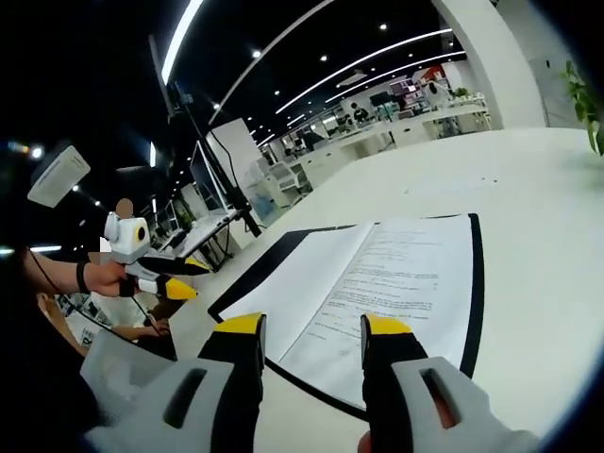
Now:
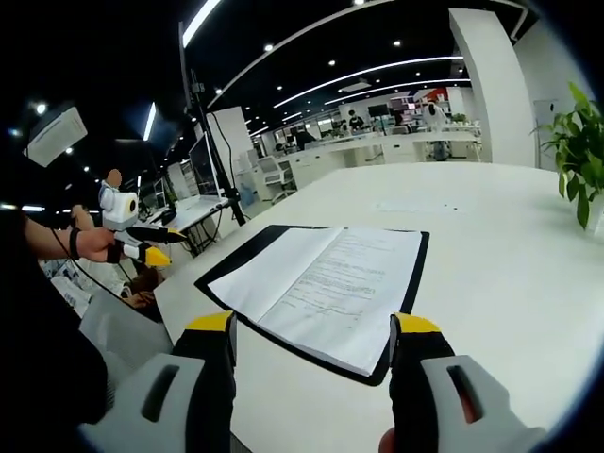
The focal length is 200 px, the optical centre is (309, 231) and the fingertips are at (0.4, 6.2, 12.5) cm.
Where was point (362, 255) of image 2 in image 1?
[405, 255]
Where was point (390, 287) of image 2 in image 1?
[450, 295]
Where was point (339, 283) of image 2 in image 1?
[381, 300]
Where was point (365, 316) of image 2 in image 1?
[427, 343]
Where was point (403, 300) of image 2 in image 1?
[470, 311]
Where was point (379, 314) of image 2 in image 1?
[448, 338]
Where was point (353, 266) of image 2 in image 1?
[396, 273]
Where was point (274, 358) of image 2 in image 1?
[301, 405]
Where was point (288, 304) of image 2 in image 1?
[316, 336]
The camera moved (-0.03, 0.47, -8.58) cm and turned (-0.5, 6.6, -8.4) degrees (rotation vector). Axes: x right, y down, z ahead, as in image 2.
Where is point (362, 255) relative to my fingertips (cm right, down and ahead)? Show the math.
Same point in image 1: (405, 255)
Lens distortion: too large to triangulate
Estimated depth ~ 36.0 cm
Right of the camera ~ 9.8 cm
Down from the camera ~ 4.5 cm
Offset = (right, down, depth) - fingertips = (9.8, 4.5, 36.0) - (0.4, 6.2, 12.5) = (9.4, -1.7, 23.5) cm
Would closing now pinch that exact spot? no
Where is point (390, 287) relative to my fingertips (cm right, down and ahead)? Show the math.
Same point in image 1: (450, 295)
Lens distortion: too large to triangulate
Estimated depth ~ 27.1 cm
Right of the camera ~ 11.9 cm
Down from the camera ~ 8.3 cm
Offset = (right, down, depth) - fingertips = (11.9, 8.3, 27.1) - (0.4, 6.2, 12.5) = (11.5, 2.1, 14.6) cm
Would closing now pinch that exact spot? no
